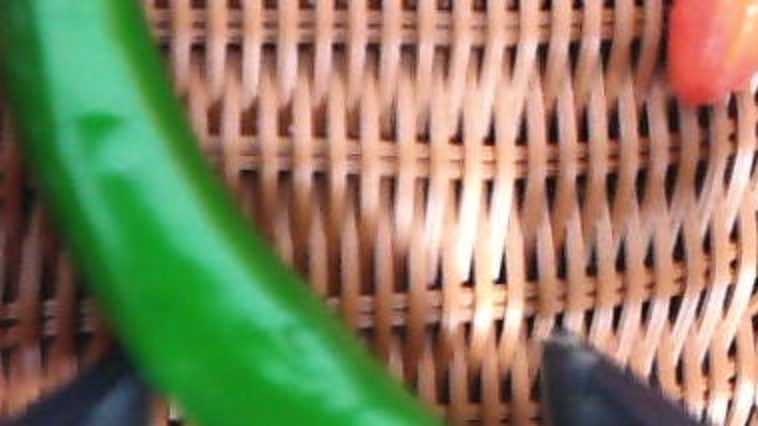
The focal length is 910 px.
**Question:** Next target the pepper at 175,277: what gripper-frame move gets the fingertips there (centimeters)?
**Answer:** 2.1 cm left, 2.3 cm up, 1.8 cm back.

